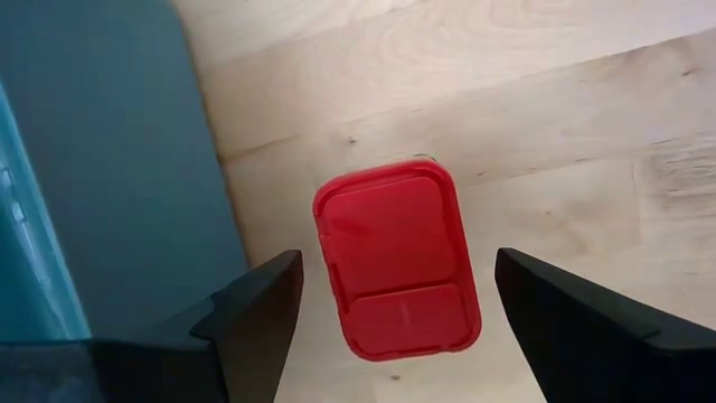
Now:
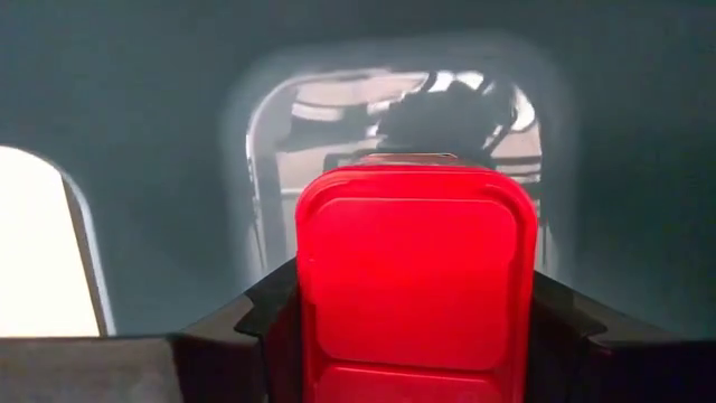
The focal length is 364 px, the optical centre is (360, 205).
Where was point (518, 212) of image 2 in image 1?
moved
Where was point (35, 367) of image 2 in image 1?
on the gripper
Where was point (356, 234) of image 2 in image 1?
moved
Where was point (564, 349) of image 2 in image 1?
on the gripper
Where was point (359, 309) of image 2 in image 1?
moved
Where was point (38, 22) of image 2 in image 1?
out of view
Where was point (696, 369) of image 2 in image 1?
on the gripper
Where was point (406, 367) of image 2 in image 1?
moved
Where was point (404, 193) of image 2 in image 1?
moved
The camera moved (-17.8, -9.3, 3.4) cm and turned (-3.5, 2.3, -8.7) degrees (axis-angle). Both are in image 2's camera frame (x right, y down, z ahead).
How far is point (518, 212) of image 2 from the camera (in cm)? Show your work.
Same point in image 1: it moved, so can't triangulate
Estimated depth ~ 6.9 cm
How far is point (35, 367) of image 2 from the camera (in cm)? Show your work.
Same point in image 1: it moves with the camera, so can't triangulate
Estimated depth ~ 3.6 cm
